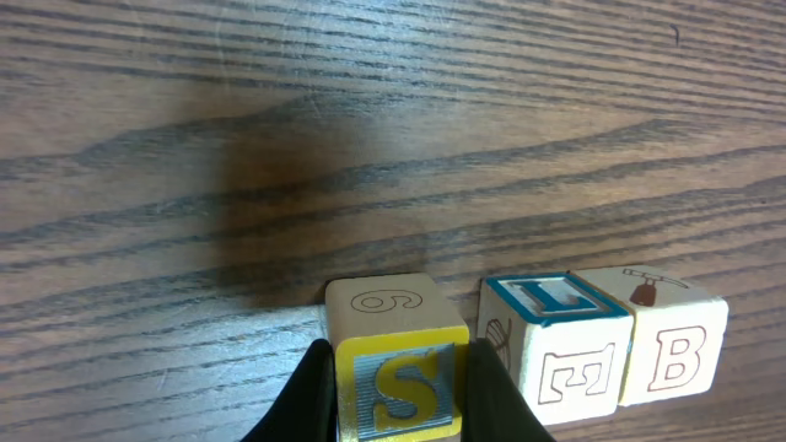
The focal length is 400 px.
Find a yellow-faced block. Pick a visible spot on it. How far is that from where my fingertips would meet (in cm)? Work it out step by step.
Where the fingertips would meet: at (390, 363), depth ≈ 9.5 cm
Yellow-faced block: at (397, 327), depth ≈ 8.7 cm
Ahead = object depth − fingertip depth = 8.7 − 9.5 = -0.8 cm
Right of the fingertips ≈ 0.2 cm
Down from the fingertips ≈ -1.1 cm
Distance = √(ahead² + right² + down²) = √((-0.8)² + 0.2² + (-1.1)²) = 1.4 cm
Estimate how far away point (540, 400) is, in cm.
10.2
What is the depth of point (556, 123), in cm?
11.5
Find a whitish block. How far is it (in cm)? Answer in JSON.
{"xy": [555, 327], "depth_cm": 9.7}
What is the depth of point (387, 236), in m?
0.113
